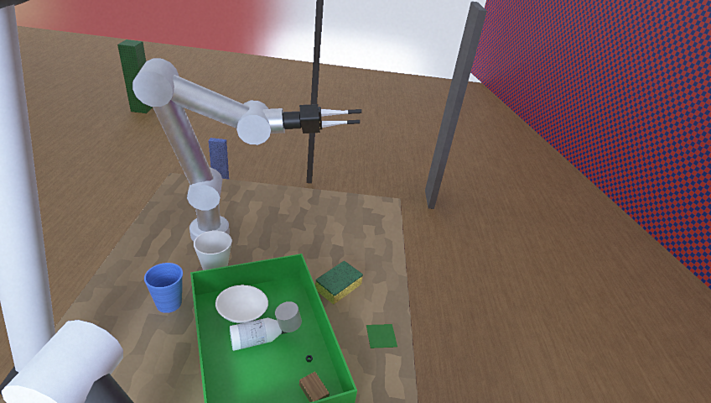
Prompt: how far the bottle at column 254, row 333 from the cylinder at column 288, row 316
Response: 0.3 feet.

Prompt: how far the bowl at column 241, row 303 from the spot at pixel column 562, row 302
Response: 6.5 feet.

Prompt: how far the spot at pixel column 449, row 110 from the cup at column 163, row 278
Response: 6.8 feet.

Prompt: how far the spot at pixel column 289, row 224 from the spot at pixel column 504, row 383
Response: 4.2 feet.

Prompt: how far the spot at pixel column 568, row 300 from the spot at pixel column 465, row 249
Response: 2.0 feet.

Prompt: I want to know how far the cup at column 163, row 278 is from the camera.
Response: 3.2 feet.

